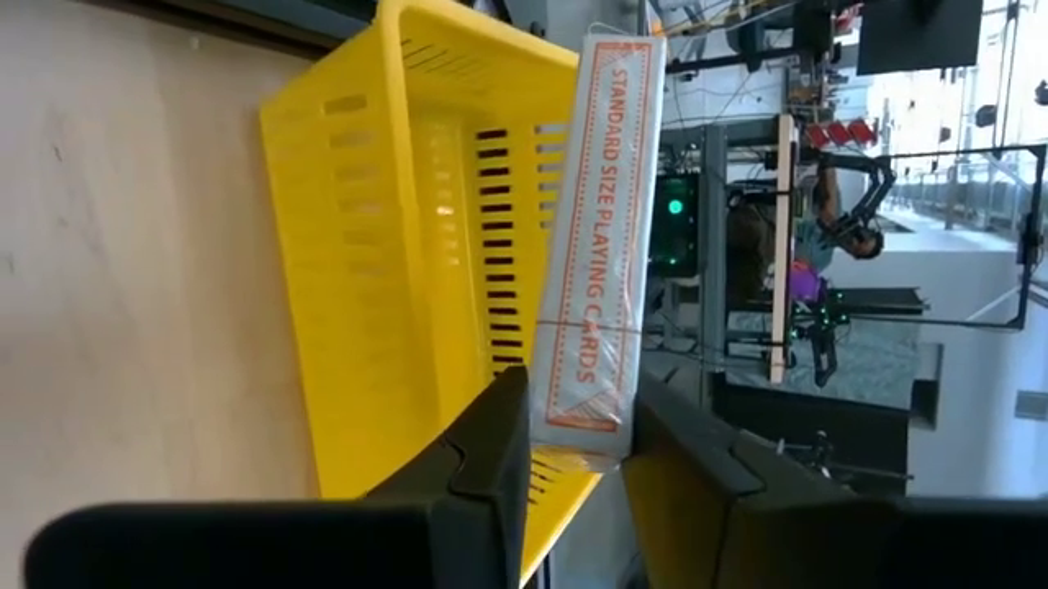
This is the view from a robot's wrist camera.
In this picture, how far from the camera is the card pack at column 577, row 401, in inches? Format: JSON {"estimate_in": 3.6}
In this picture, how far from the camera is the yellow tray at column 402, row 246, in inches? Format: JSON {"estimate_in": 4.1}
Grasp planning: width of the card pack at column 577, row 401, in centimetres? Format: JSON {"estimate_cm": 1.7}
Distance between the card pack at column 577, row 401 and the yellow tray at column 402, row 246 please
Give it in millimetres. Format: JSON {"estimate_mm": 46}
